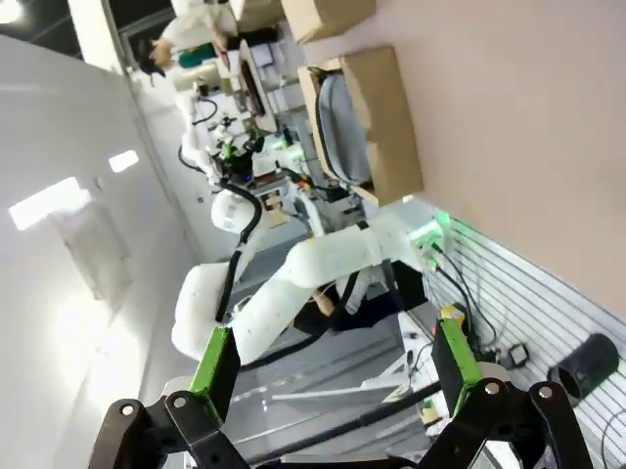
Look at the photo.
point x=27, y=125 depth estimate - 7.3 ft
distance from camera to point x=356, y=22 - 1.6 ft
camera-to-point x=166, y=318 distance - 12.1 ft
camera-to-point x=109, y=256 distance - 9.8 ft
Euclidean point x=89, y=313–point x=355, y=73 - 8.9 ft
